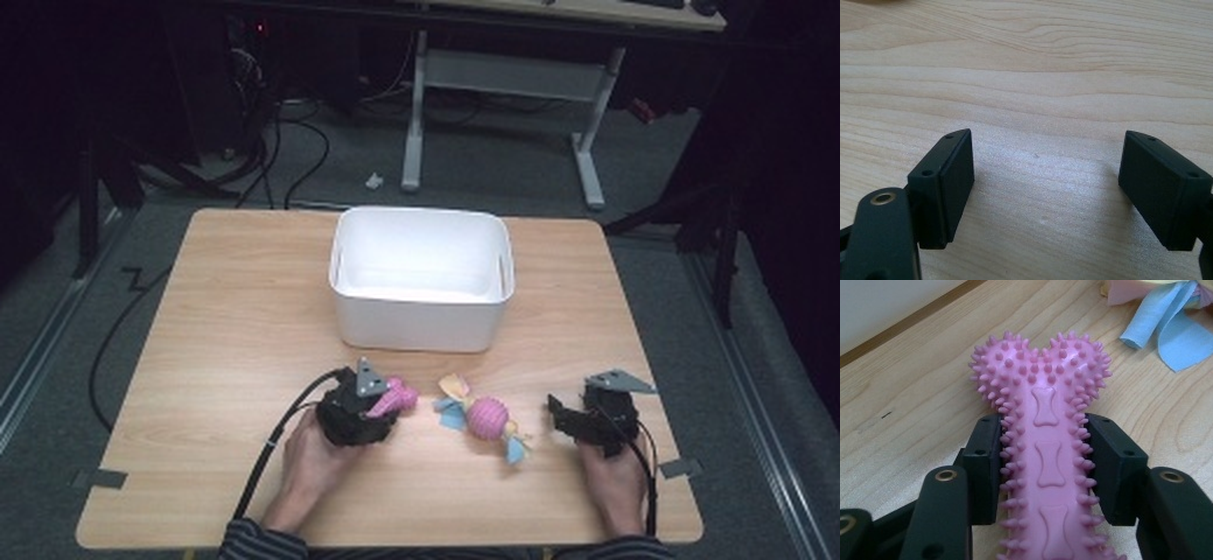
Operator: What's the camera's distance to point (886, 415)?
Robot: 0.119 m
Operator: In this picture, how far from the camera is the pink spiky bone-shaped chew toy at (1045, 425)?
Robot: 0.079 m
Operator: I'm trying to figure out if point (1193, 449) or point (989, 533) is closer to the camera. Which?
Robot: point (989, 533)
Operator: Less than 0.05 m between the lens and point (1013, 428)?
Robot: no
Operator: Quick one: point (1101, 352) nearer the lens than point (857, 382)?
Robot: yes
